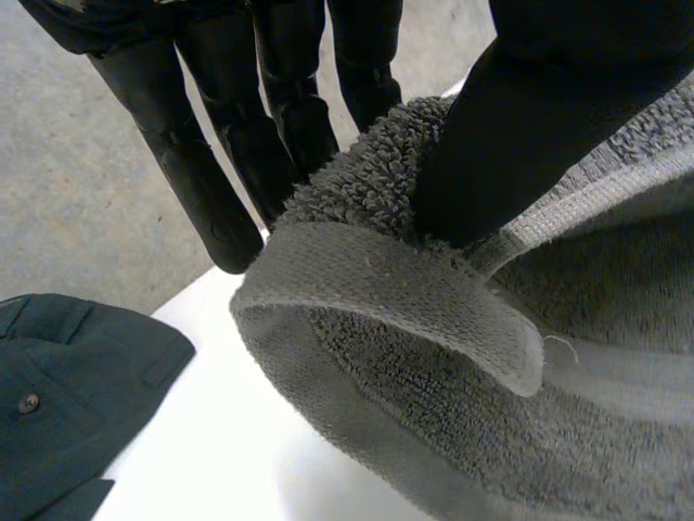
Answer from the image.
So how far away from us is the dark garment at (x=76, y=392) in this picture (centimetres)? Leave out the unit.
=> 36.0
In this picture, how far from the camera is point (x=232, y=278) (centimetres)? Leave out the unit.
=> 54.5
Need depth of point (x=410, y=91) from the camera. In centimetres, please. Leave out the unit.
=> 74.9
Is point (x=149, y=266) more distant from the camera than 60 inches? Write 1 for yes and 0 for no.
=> 0
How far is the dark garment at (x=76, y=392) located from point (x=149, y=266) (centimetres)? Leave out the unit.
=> 26.4
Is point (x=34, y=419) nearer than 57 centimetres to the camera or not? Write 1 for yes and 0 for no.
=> 1
